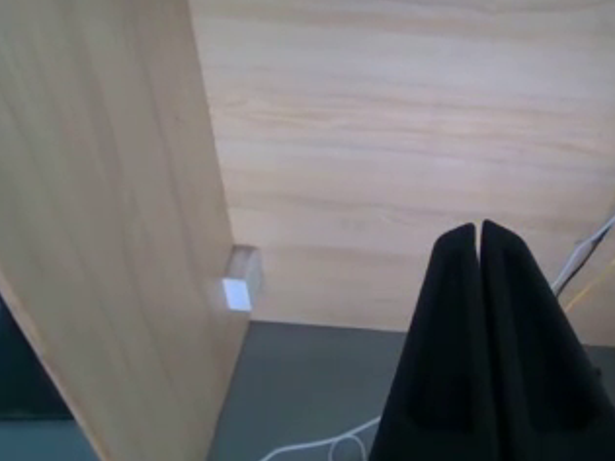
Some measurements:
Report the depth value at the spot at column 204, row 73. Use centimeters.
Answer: 96.0 cm
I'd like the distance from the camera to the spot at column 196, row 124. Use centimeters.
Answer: 95.8 cm
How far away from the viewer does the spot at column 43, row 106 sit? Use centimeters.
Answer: 62.1 cm
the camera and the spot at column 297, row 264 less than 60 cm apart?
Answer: no
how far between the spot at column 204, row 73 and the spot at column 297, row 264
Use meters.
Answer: 0.382 m
